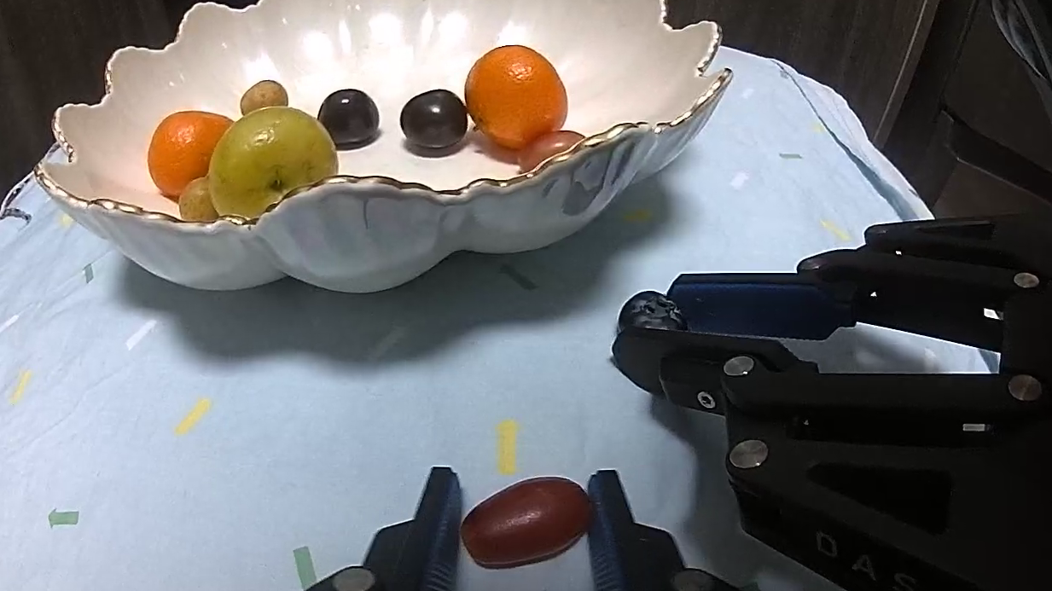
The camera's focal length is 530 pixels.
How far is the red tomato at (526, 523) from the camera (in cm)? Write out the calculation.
Real size ≈ 1.9 cm
Endpoints: (513, 483), (540, 562)
Apparent size = √((540 − 513)² + (562 − 483)²) = 83 px
Distance = focal length × real size ÷ apparent size = 530 × 1.9 ÷ 83 = 12.1 cm
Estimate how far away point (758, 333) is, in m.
0.141
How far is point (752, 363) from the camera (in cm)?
10.7
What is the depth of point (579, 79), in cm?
24.1
